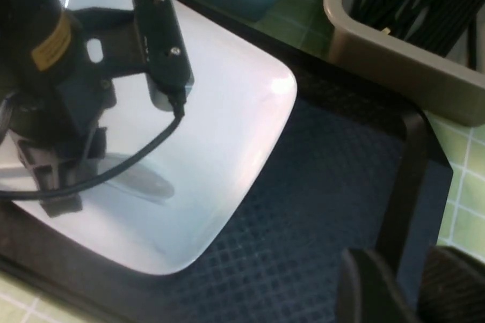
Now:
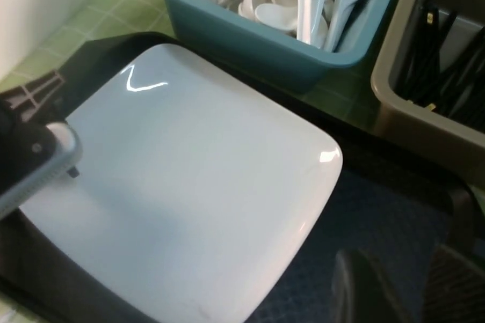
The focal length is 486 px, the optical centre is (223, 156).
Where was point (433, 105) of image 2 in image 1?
[388, 30]
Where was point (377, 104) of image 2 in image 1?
[331, 29]
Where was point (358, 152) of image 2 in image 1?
[313, 80]
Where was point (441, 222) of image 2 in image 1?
[395, 148]
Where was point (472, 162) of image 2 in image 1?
[425, 86]
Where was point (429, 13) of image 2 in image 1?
out of view
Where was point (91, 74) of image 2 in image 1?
hidden
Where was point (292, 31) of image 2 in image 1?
out of view
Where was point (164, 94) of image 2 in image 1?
hidden
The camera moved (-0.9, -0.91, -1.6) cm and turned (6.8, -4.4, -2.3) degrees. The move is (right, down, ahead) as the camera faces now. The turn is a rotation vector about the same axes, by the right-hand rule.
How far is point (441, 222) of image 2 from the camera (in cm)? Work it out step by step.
In image 1: (395, 148)
Lens distortion: small
With the camera's turn undone = (395, 148) rotated by (-6.8, 4.4, 2.3) degrees = (438, 214)
Shift in y = 214 - 222 = -8 px, too small to triangulate
Depth: about 45.5 cm
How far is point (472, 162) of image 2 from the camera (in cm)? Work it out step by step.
In image 1: (425, 86)
Lens distortion: small
With the camera's turn undone = (425, 86) rotated by (-6.8, 4.4, 2.3) degrees = (470, 152)
Shift in y = 152 - 162 = -10 px
Pixels from centre = 152 - 156 = -4 px
Depth = (focal length * move down - pixels from centre * move ahead) / shift = (486 * (-0.91) - (-4) * (-1.6)) / (-10) = (-442.26 - 6.4) / (-10) = -448.66 / (-10) = 44.9 cm
